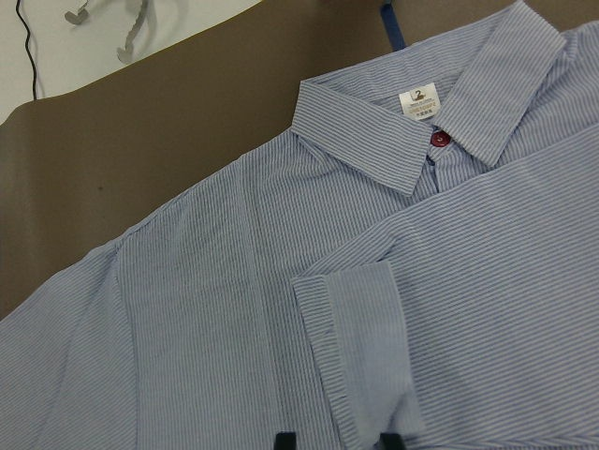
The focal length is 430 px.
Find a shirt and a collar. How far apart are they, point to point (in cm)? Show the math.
Shirt: pixel (167, 341), depth ≈ 31.6 cm
Collar: pixel (500, 56), depth ≈ 29.4 cm
Difference in the image plane ≈ 30.7 cm
Depth difference = 31.6 − 29.4 = 2.2 cm
Straight-line distance = √(difference in the image plane² + depth difference²) = √(30.7² + 2.2²) = 30.8 cm
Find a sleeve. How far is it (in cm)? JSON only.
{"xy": [67, 365], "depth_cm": 33.5}
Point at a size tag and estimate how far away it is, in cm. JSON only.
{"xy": [421, 103], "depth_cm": 31.0}
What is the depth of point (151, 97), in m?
0.389
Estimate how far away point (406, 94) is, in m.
0.316
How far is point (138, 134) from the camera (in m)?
0.382
